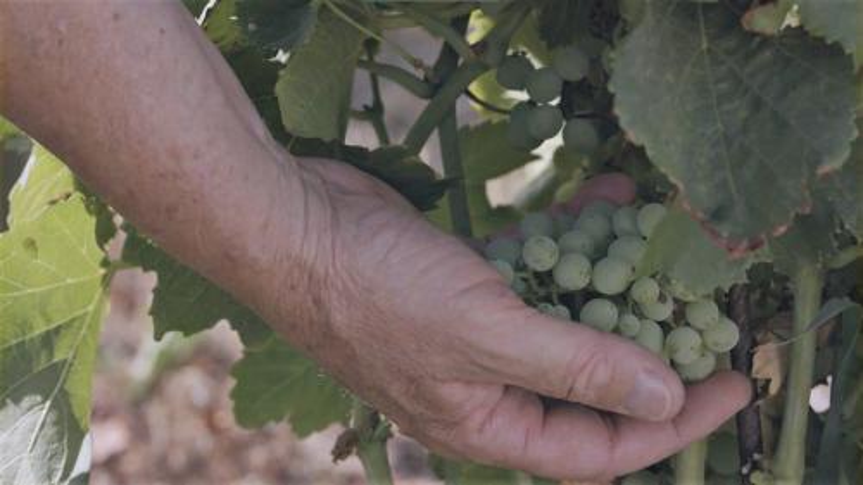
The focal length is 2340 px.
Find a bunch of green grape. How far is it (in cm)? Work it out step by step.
Location: (611, 283)
Edges: (499, 237), (729, 349)
Size in pixels = sqrt((729 - 499)^2 + (349 - 237)^2) = 256 px
True size ≈ 9.5 cm
Depth = focal length * true size / size in pixels = 2340 * 9.5 / 256 = 86.8 cm
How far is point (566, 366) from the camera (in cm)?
85.2
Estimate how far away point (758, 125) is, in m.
0.807
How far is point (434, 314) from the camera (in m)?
0.867
